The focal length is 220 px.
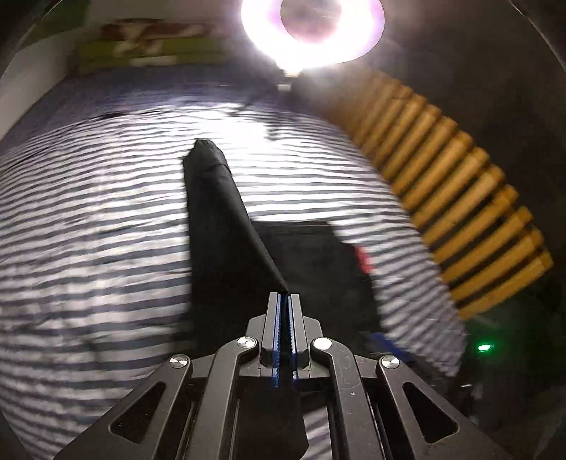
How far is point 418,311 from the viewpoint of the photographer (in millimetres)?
339

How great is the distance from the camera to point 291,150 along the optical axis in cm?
49.4

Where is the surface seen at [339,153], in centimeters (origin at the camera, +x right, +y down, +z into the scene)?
(15.8, -21.8, 57.8)

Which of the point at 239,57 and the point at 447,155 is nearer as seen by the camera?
the point at 447,155

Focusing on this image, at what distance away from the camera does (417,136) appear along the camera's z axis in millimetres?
459

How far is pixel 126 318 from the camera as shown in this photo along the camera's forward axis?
187mm

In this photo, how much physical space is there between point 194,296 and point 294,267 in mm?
130

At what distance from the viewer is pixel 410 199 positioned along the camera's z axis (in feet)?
1.669

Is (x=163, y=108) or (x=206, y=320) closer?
(x=206, y=320)

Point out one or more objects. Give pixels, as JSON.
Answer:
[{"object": "black pants", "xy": [219, 219]}, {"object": "bright ring light", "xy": [311, 30]}, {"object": "red label", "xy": [362, 258]}]

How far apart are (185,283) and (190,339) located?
0.068 meters

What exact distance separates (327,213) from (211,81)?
703 mm

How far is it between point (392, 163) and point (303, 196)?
323 millimetres

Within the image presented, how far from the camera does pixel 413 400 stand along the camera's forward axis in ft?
0.143

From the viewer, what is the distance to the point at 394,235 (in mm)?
444

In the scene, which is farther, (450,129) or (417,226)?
(417,226)

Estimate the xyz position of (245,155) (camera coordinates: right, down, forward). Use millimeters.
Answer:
(-77, -153, 425)

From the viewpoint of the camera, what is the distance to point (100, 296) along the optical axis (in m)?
0.187
